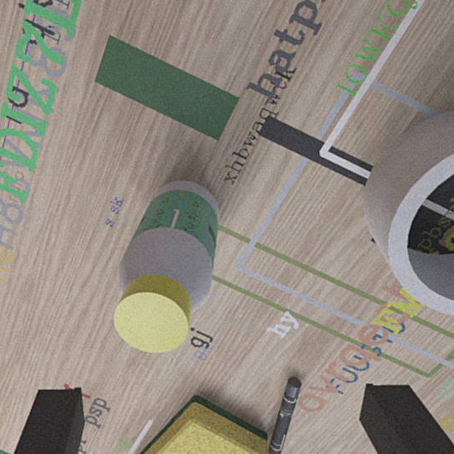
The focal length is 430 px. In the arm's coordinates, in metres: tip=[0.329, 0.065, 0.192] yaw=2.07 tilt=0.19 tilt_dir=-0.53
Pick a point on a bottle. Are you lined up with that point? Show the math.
Bottle: at (167, 267)
Going straight down, the gripper lands at: (233, 216)
Offset right in the image ≈ -0.026 m
Offset up in the image ≈ 0.015 m (measured parallel to the ground, though from here the point appears below the landing spot)
Image right, in the arm's axes = (cos(yaw), sin(yaw)) = (cos(2.07), sin(2.07)) = (-0.479, 0.878)
Image up, in the arm's axes = (-sin(yaw), cos(yaw)) = (-0.878, -0.479)
Move = offset right × image right + offset up × image up = -0.026 × (-0.479, 0.878) + 0.015 × (-0.878, -0.479) = (-0.001, -0.030) m
Goal = tip + move = (0.329, 0.065) + (-0.001, -0.030) = (0.328, 0.035) m
Length of the move = √((-0.001)² + (-0.030)²) = 0.030 m
Lined up (within 0.02 m)? 0.030 ≥ 0.02, so no
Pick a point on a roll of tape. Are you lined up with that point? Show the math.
Roll of tape: at (402, 197)
Going straight down, the gripper lands at: (233, 216)
Offset right in the image ≈ 0.074 m
Offset up in the image ≈ 0.036 m
Image right, in the arm's axes = (cos(yaw), sin(yaw)) = (cos(2.07), sin(2.07)) = (-0.479, 0.878)
Image up, in the arm's axes = (-sin(yaw), cos(yaw)) = (-0.878, -0.479)
Move = offset right × image right + offset up × image up = 0.074 × (-0.479, 0.878) + 0.036 × (-0.878, -0.479) = (-0.067, 0.048) m
Goal = tip + move = (0.329, 0.065) + (-0.067, 0.048) = (0.262, 0.113) m
Length of the move = √((-0.067)² + 0.048²) = 0.082 m
Lined up (within 0.02 m)? 0.082 ≥ 0.02, so no
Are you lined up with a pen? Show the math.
Pen: at (284, 415)
Going straight down, the gripper lands at: (233, 216)
Offset right in the image ≈ 0.046 m
Offset up in the image ≈ -0.153 m
Image right, in the arm's axes = (cos(yaw), sin(yaw)) = (cos(2.07), sin(2.07)) = (-0.479, 0.878)
Image up, in the arm's axes = (-sin(yaw), cos(yaw)) = (-0.878, -0.479)
Move = offset right × image right + offset up × image up = 0.046 × (-0.479, 0.878) + (-0.153) × (-0.878, -0.479) = (0.112, 0.114) m
Goal = tip + move = (0.329, 0.065) + (0.112, 0.114) = (0.441, 0.179) m
Length of the move = √(0.112² + 0.114²) = 0.160 m
Lined up (within 0.02 m)? 0.160 ≥ 0.02, so no
